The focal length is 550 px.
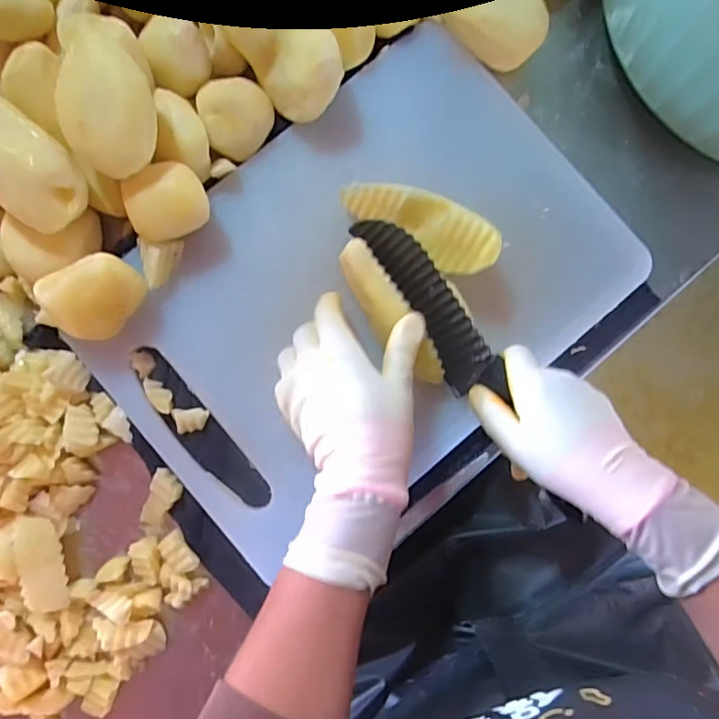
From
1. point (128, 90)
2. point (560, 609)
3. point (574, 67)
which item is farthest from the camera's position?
point (574, 67)

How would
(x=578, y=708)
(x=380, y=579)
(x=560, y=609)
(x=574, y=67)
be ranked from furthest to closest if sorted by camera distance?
(x=574, y=67)
(x=560, y=609)
(x=380, y=579)
(x=578, y=708)

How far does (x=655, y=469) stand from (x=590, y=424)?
44mm

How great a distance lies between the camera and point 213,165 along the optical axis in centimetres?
41.5

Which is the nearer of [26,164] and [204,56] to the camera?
[26,164]

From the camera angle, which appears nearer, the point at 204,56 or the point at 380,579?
the point at 380,579

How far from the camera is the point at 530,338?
1.390 feet

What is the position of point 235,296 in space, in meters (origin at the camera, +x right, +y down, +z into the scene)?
(-0.096, -0.048, 0.425)

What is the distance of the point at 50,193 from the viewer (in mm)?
365

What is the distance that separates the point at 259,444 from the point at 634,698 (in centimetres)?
27.5

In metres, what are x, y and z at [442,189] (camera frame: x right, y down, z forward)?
(0.066, -0.134, 0.430)

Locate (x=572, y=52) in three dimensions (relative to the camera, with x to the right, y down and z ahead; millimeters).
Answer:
(175, -253, 451)

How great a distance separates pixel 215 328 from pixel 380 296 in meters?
0.13

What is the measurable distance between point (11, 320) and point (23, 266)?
0.169 feet

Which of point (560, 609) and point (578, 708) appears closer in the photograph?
point (578, 708)

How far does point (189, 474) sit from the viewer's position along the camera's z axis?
409mm

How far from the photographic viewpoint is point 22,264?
38.9 centimetres

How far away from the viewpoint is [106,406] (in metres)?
0.41

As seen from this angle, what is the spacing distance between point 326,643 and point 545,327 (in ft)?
0.90

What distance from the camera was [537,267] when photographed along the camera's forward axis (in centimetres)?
43.1

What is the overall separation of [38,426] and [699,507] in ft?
1.42

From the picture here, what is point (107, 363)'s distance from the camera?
409 millimetres

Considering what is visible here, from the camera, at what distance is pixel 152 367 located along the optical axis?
420 millimetres
